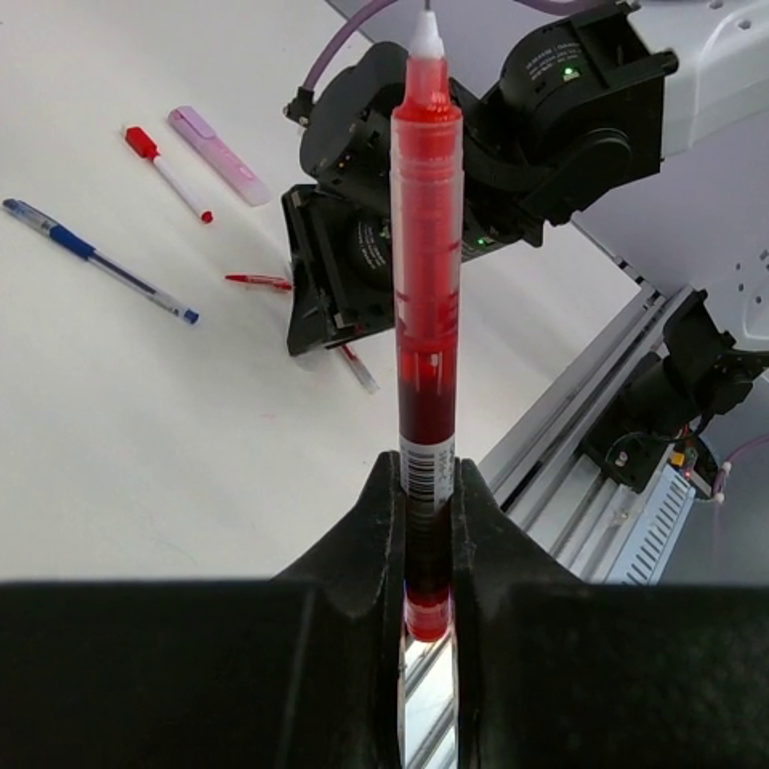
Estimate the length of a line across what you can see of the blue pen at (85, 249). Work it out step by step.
Physical size ≈ 15.0 cm
Edge pixels: (5, 200), (198, 319)
Size in the image = √((198 − 5)² + (319 − 200)²) = 227 px
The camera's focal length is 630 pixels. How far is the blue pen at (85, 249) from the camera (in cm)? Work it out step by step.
Depth = focal length × physical size / size in the image = 630 × 15.0 / 227 = 41.6 cm
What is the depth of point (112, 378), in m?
0.40
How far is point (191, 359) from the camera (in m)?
0.43
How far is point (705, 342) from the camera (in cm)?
51.7
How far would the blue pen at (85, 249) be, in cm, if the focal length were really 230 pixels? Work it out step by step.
Depth = focal length × physical size / size in the image = 230 × 15.0 / 227 = 15.2 cm
